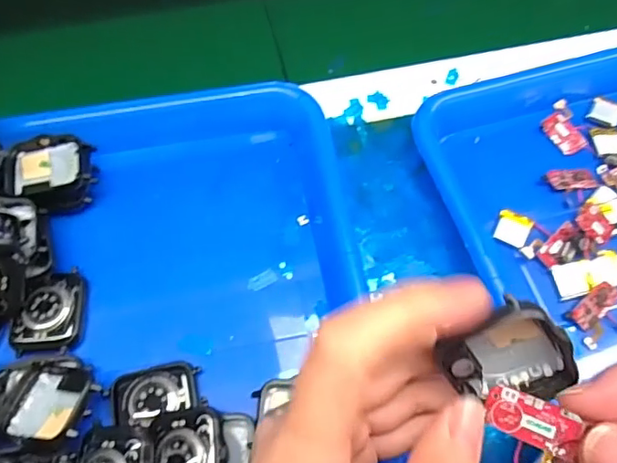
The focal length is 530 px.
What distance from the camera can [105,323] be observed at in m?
0.292

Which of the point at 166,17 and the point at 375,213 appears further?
the point at 166,17

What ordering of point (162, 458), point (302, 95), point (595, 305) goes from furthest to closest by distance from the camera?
point (302, 95) > point (595, 305) > point (162, 458)

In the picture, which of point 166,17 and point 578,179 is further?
point 166,17

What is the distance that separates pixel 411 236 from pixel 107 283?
0.587ft

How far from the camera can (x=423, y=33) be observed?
163.9cm

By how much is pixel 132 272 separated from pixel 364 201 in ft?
0.472

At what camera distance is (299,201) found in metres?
0.324

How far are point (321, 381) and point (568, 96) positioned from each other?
31.8 cm

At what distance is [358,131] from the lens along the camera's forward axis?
1.163 ft

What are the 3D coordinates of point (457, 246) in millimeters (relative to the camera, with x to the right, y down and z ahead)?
(90, 9, 317)

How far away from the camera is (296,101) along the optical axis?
326mm

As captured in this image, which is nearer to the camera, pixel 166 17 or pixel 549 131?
pixel 549 131

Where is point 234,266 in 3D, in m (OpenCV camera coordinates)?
(-0.043, 0.020, 0.311)

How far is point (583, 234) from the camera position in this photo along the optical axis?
0.979ft

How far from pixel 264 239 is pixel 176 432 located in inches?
4.65

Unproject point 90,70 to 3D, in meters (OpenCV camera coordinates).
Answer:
(-0.686, -0.507, 1.682)

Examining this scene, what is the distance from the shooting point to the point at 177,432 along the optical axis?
24.7 centimetres

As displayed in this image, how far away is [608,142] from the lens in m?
0.342

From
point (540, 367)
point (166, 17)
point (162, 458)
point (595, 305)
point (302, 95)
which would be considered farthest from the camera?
point (166, 17)

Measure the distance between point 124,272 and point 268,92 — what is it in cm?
13.8

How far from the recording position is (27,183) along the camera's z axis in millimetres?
308

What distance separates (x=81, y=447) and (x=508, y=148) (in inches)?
11.71
